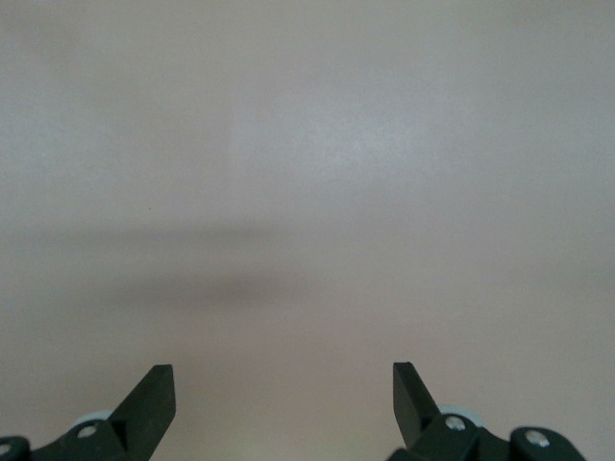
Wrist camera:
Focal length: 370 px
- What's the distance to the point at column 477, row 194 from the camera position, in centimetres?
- 60.8 centimetres
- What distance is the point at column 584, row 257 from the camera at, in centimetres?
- 63.1 centimetres
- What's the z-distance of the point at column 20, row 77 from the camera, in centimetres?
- 55.1 centimetres
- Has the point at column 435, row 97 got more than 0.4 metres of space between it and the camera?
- Yes
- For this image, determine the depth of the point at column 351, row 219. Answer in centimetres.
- 60.5 centimetres
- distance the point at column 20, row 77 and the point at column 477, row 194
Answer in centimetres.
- 72.9 centimetres
